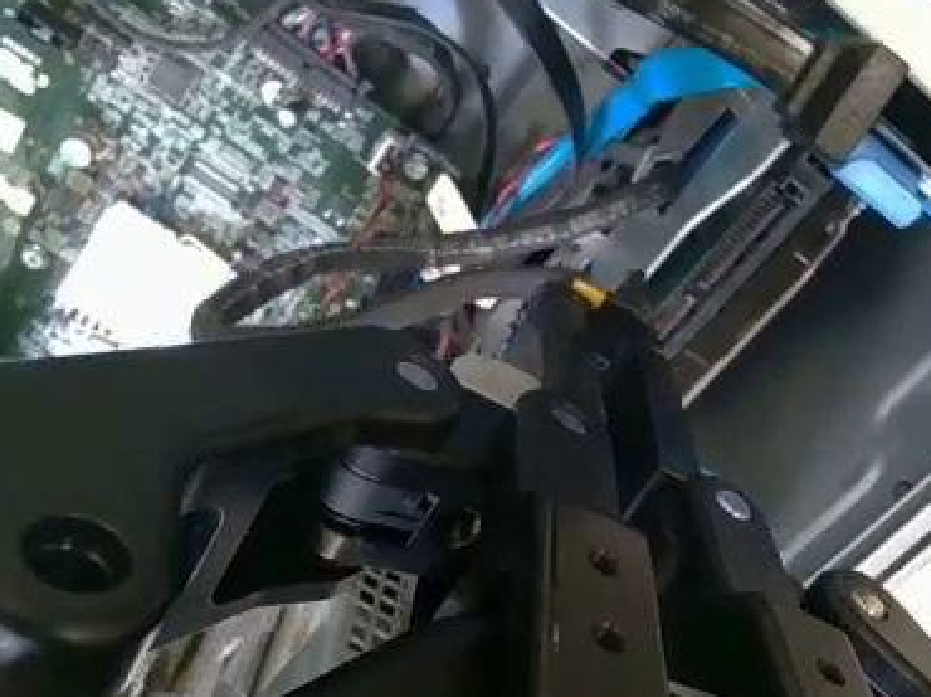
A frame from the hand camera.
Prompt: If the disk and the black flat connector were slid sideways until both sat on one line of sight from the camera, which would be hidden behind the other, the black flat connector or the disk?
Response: the disk

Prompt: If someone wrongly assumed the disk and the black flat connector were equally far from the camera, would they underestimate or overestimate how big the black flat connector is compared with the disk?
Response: overestimate

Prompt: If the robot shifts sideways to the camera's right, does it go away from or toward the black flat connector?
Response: toward

